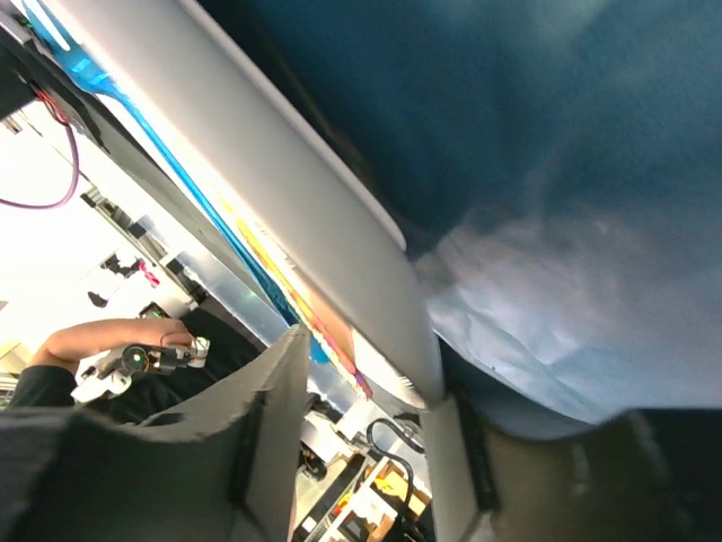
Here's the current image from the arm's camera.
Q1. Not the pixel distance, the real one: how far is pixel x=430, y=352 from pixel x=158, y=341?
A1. 957 millimetres

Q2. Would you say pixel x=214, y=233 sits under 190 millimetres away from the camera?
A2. nope

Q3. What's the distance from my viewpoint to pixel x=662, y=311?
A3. 111 millimetres

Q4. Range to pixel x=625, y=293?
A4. 115 millimetres

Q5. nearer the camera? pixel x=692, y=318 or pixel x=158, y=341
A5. pixel x=692, y=318

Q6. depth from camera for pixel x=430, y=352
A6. 95 millimetres

